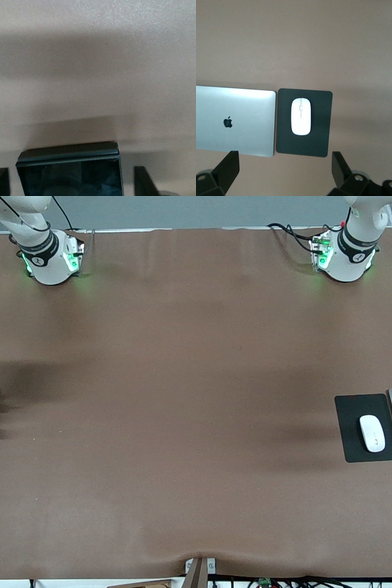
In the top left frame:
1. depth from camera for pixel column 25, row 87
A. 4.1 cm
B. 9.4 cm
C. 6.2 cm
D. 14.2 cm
D. 14.2 cm
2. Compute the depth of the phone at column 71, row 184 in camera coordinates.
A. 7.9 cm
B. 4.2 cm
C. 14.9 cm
C. 14.9 cm
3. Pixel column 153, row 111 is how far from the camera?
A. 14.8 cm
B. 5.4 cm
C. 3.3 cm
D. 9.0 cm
A. 14.8 cm
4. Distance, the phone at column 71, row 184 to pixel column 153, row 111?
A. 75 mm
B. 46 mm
A. 75 mm
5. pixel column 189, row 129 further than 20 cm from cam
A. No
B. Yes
A. No
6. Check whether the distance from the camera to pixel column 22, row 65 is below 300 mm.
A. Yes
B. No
A. Yes
